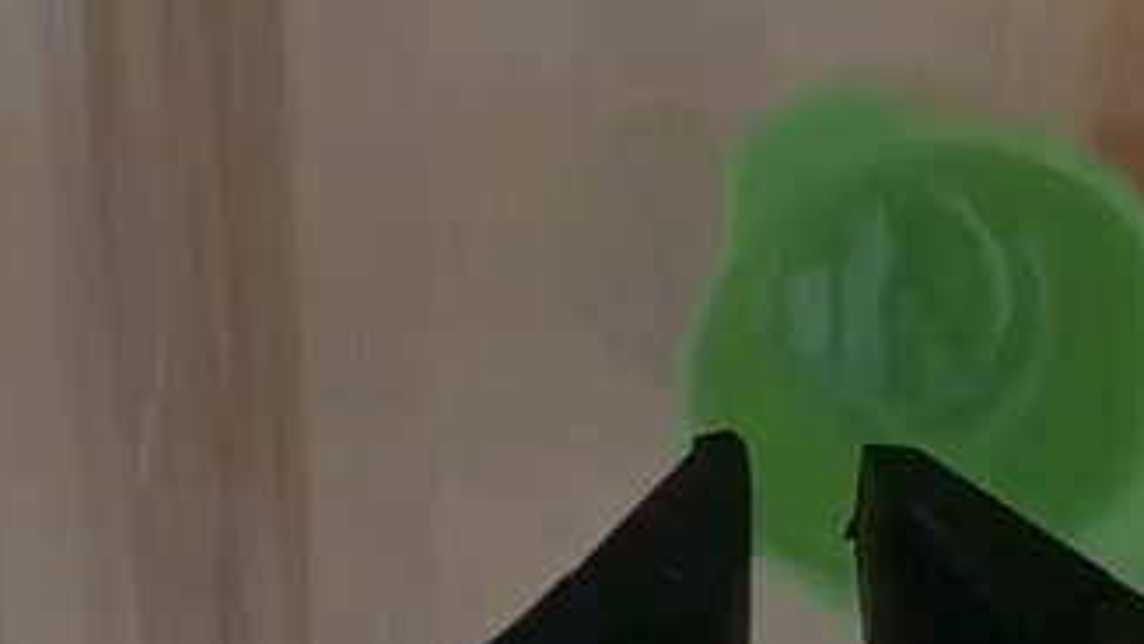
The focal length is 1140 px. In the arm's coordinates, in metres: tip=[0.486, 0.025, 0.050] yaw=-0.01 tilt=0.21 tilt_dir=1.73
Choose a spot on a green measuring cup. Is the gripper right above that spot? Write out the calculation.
Green measuring cup: at (967, 344)
Spot straight below the gripper: (805, 401)
Gap right in the image ≈ 0.021 m
Gap up in the image ≈ 0.007 m
Image right, in the arm's axes = (cos(yaw), sin(yaw)) = (cos(-0.01), sin(-0.01)) = (1.000, -0.010)
Image up, in the arm's axes = (-sin(yaw), cos(yaw)) = (0.010, 1.000)
Move = gap right × image right + gap up × image up = 0.021 × (1.000, -0.010) + 0.007 × (0.010, 1.000) = (0.021, 0.007) m
Target = tip + move = (0.486, 0.025) + (0.021, 0.007) = (0.507, 0.032) m
Length of the move = √(0.021² + 0.007²) = 0.022 m
Lined up (within 0.02 m)? 0.022 ≥ 0.02, so no
